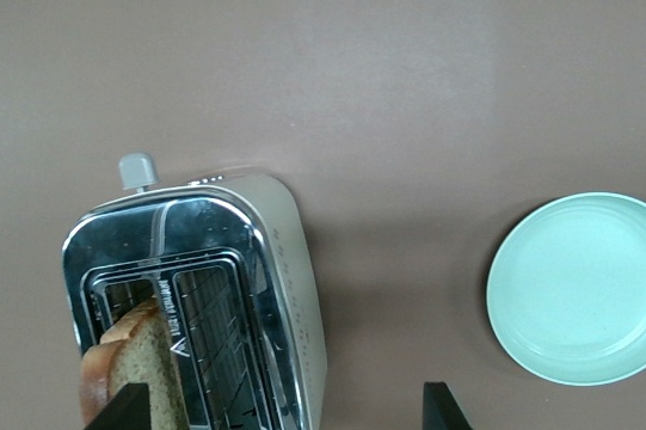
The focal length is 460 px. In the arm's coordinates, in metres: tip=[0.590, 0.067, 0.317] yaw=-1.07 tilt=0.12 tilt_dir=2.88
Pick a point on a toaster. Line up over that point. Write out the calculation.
Toaster: at (211, 246)
Spot straight below the gripper: (335, 220)
Error right in the image ~ -0.072 m
Error up in the image ~ 0.018 m (as if seen from straight overhead; perspective puts the point's pixel below the landing spot)
Image right, in the arm's axes = (cos(yaw), sin(yaw)) = (cos(-1.07), sin(-1.07)) = (0.480, -0.877)
Image up, in the arm's axes = (-sin(yaw), cos(yaw)) = (0.877, 0.480)
Move = error right * image right + error up * image up = -0.072 * (0.480, -0.877) + 0.018 * (0.877, 0.480) = (-0.019, 0.072) m
New position = tip + move = (0.590, 0.067) + (-0.019, 0.072) = (0.571, 0.139) m
Distance to move = sqrt((-0.019)**2 + 0.072**2) = 0.074 m
Lined up to begin with (within 0.02 m)? 0.074 >= 0.02, so no
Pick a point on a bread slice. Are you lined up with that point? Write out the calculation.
Bread slice: at (131, 354)
Spot straight below the gripper: (335, 220)
Error right in the image ~ -0.126 m
Error up in the image ~ -0.051 m
Image right, in the arm's axes = (cos(yaw), sin(yaw)) = (cos(-1.07), sin(-1.07)) = (0.480, -0.877)
Image up, in the arm's axes = (-sin(yaw), cos(yaw)) = (0.877, 0.480)
Move = error right * image right + error up * image up = -0.126 * (0.480, -0.877) + (-0.051) * (0.877, 0.480) = (-0.105, 0.086) m
New position = tip + move = (0.590, 0.067) + (-0.105, 0.086) = (0.485, 0.153) m
Distance to move = sqrt((-0.105)**2 + 0.086**2) = 0.136 m
Lined up (within 0.02 m)? 0.136 >= 0.02, so no
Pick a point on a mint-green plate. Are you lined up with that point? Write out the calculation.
Mint-green plate: at (591, 283)
Spot straight below the gripper: (335, 220)
Error right in the image ~ 0.262 m
Error up in the image ~ -0.066 m
Image right, in the arm's axes = (cos(yaw), sin(yaw)) = (cos(-1.07), sin(-1.07)) = (0.480, -0.877)
Image up, in the arm's axes = (-sin(yaw), cos(yaw)) = (0.877, 0.480)
Move = error right * image right + error up * image up = 0.262 * (0.480, -0.877) + (-0.066) * (0.877, 0.480) = (0.068, -0.261) m
New position = tip + move = (0.590, 0.067) + (0.068, -0.261) = (0.658, -0.194) m
Distance to move = sqrt(0.068**2 + (-0.261)**2) = 0.270 m
Lined up (within 0.02 m)? 0.270 >= 0.02, so no
